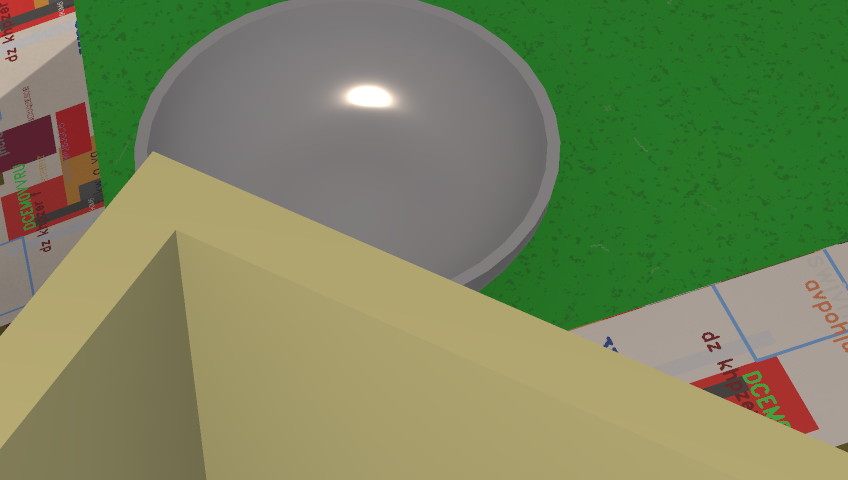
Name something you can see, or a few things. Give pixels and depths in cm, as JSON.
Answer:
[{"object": "bowl", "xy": [369, 127], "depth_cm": 71.5}]

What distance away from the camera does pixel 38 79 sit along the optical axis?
0.59 m

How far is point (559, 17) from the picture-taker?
0.74 m

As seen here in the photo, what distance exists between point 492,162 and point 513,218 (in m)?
0.02

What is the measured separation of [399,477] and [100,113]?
9.81 inches

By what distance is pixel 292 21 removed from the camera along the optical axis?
2.330 feet

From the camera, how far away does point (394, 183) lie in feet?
2.31

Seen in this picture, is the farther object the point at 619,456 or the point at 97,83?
the point at 97,83

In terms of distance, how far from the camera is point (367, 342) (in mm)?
474

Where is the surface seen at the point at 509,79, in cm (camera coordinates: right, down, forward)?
(2.1, -3.9, 69.9)

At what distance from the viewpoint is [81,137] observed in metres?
0.60

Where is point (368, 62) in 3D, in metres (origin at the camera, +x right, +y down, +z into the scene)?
(-0.014, -0.044, 0.716)

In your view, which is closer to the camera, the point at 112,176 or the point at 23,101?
the point at 23,101

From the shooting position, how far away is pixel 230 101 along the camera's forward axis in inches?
27.90

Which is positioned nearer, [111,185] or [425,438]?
[425,438]

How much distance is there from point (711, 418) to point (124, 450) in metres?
0.10

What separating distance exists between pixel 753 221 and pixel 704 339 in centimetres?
4.9

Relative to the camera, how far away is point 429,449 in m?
0.49
